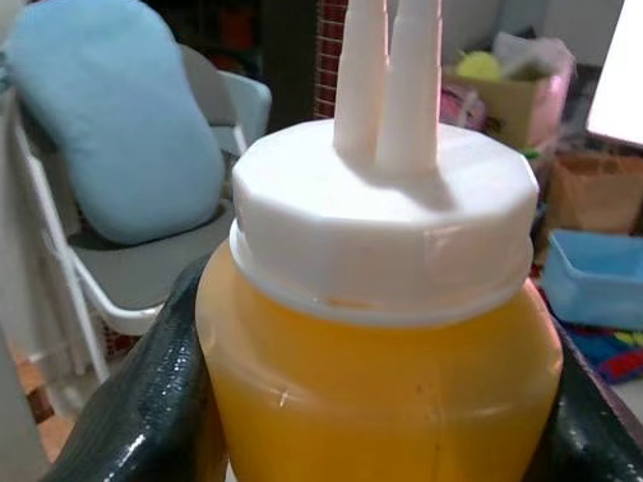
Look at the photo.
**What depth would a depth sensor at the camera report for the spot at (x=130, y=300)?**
83.4 centimetres

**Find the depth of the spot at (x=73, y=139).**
89.4 centimetres

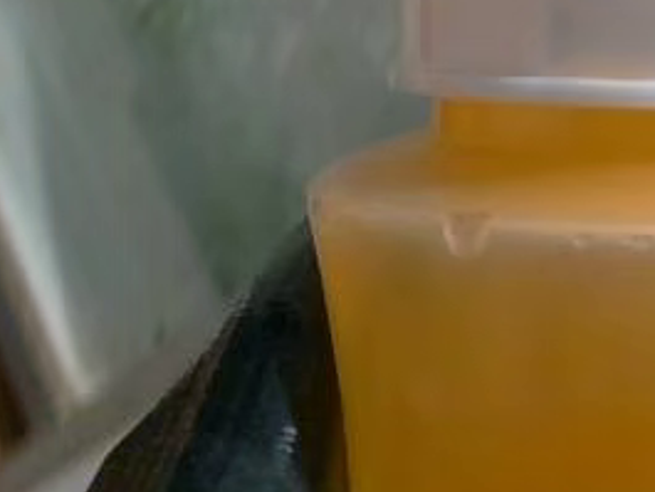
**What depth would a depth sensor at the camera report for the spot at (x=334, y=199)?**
6.7 centimetres

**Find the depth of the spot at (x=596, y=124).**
6.0 centimetres

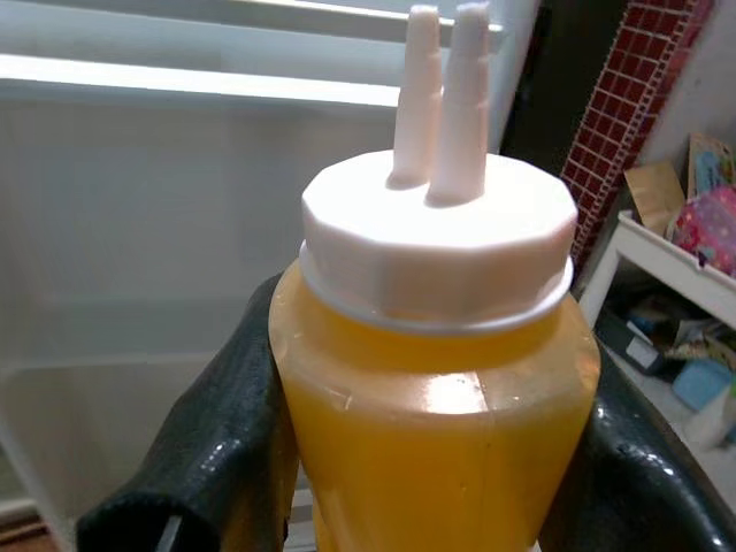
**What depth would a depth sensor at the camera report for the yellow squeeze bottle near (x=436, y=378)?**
5.7 centimetres

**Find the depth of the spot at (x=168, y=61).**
25.9 centimetres

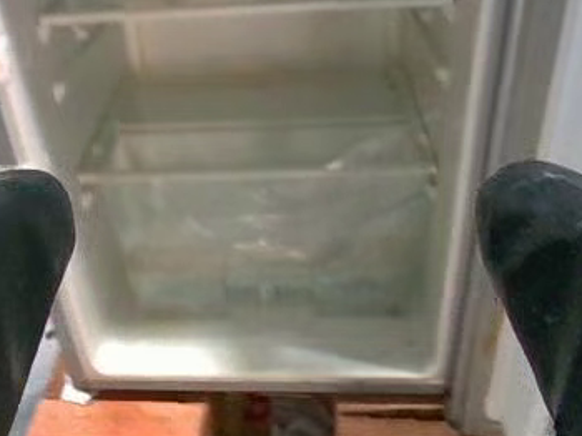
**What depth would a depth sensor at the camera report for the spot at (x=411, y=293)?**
83.5 centimetres

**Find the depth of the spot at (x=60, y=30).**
66.6 centimetres

